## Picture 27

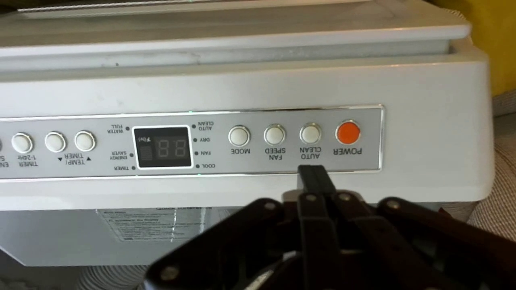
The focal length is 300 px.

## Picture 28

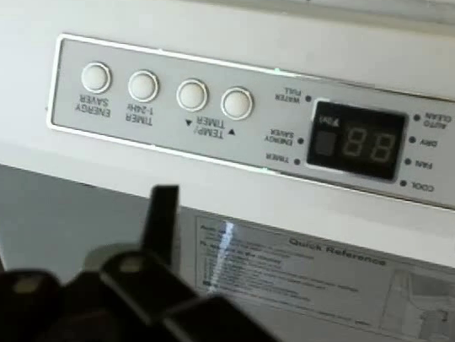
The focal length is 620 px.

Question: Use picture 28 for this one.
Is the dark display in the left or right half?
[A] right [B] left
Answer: A

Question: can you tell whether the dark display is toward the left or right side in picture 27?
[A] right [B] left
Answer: B

